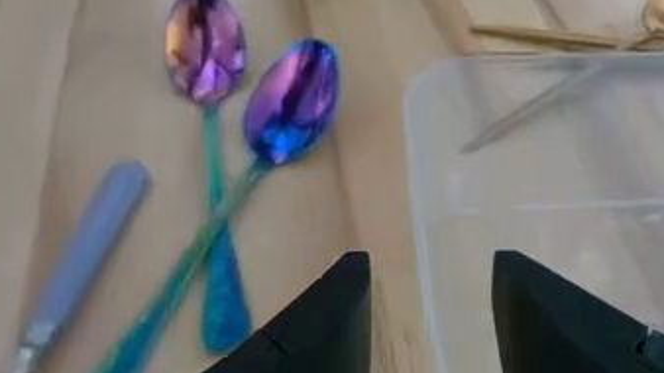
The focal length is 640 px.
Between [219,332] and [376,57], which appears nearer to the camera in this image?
[219,332]

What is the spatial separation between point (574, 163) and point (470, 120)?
0.055 meters

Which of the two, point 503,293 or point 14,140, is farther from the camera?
point 14,140

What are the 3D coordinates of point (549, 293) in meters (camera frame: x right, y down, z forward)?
(0.030, 0.015, 0.086)

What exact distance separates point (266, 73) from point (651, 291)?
0.659 ft

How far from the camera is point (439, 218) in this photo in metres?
0.281

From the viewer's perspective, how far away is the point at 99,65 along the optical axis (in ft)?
1.166

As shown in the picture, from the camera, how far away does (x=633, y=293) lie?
9.96 inches

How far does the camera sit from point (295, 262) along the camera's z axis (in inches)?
10.66

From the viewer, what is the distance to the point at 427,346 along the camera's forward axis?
24.4 centimetres

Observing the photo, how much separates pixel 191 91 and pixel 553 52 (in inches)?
7.76

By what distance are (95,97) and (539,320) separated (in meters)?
0.304

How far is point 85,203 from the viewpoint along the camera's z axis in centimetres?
29.7

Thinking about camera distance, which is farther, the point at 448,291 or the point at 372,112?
the point at 372,112

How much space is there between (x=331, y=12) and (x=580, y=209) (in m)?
0.187

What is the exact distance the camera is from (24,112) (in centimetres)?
33.5

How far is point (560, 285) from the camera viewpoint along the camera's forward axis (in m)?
0.088

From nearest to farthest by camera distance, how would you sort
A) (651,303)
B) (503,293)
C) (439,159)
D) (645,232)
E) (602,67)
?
1. (503,293)
2. (651,303)
3. (645,232)
4. (439,159)
5. (602,67)

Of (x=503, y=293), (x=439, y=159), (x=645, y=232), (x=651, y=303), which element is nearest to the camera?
(x=503, y=293)

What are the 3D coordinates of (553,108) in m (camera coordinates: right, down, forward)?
(0.114, -0.040, 0.320)

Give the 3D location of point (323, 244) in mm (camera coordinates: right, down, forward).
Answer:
(-3, 25, 276)

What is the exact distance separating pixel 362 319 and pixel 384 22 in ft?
1.000

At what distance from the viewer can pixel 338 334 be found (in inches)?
2.91
